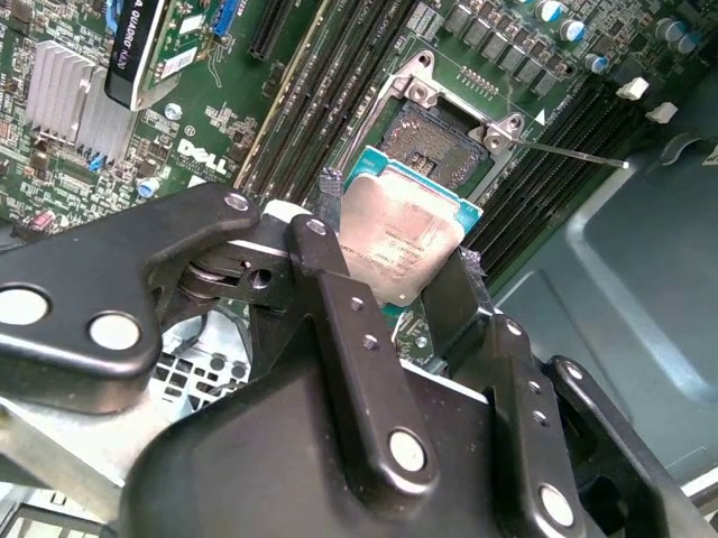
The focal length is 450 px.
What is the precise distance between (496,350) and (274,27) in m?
0.164

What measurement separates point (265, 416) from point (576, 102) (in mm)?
220

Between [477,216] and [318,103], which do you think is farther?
[318,103]

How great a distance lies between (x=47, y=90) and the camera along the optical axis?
0.202m

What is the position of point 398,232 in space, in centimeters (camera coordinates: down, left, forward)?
(-1.1, -1.3, 14.3)

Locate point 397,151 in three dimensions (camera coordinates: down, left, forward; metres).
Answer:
(-0.059, -0.021, 0.228)

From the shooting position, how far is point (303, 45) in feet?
0.653

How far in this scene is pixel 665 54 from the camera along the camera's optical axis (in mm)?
204

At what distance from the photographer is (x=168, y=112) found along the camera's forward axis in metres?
0.217

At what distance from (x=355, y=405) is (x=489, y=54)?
188 mm

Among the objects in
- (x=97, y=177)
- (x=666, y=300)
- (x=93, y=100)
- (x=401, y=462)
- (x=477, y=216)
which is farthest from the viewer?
(x=97, y=177)

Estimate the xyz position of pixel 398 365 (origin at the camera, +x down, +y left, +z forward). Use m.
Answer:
(0.017, -0.007, 0.076)

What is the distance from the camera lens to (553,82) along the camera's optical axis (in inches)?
8.09

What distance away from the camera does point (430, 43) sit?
0.662 ft

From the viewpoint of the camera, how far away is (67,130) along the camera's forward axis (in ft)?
0.703

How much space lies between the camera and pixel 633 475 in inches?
3.47

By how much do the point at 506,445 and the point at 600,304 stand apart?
0.527 ft

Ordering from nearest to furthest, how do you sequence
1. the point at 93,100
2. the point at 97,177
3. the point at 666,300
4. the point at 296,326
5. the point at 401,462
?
the point at 401,462, the point at 296,326, the point at 666,300, the point at 93,100, the point at 97,177

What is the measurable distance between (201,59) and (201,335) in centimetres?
19.3

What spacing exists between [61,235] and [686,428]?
0.628 feet

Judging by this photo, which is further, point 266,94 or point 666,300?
point 266,94

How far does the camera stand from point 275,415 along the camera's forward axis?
0.063 metres

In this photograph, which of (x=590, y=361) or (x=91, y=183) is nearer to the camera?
(x=590, y=361)
